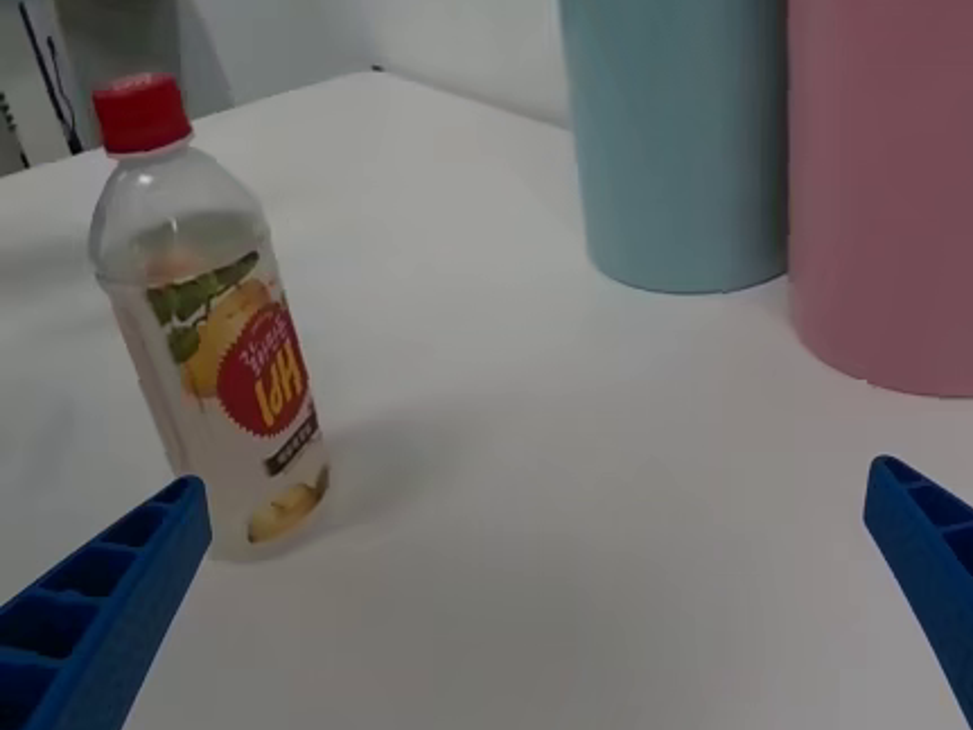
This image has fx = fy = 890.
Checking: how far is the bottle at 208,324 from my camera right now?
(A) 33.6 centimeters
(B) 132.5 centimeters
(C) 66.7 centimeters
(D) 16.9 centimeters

A

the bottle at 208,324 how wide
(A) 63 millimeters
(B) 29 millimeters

A

